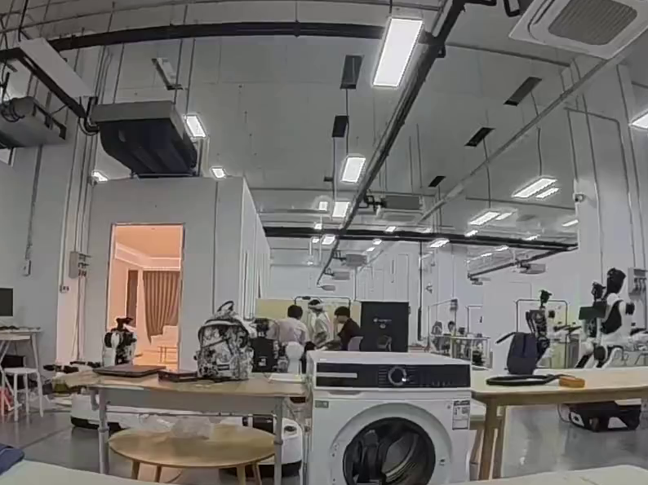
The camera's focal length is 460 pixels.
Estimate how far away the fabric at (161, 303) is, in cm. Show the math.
True size ≈ 95.6 cm
Opposite edges: (161, 271), (161, 333)
Apparent size = 333 - 271 = 62 px
Distance from the camera = focal length · true size / apparent size = 460 · 95.6 / 62 = 709.3 cm
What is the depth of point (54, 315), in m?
5.880
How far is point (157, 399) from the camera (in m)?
1.707
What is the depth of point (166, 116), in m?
5.239
